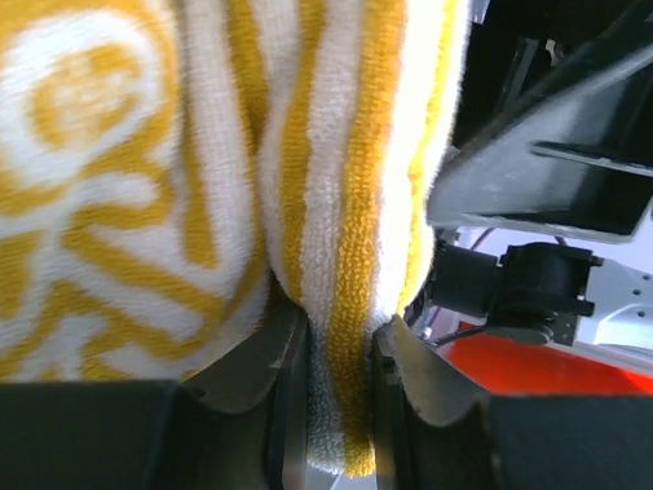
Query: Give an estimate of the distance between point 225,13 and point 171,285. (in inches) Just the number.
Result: 2.5
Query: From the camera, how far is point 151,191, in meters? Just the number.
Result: 0.115
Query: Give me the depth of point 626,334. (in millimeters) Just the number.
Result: 401
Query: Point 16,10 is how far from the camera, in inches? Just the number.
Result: 3.3
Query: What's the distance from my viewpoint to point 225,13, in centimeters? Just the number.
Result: 11.0
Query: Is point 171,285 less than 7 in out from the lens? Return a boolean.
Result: True
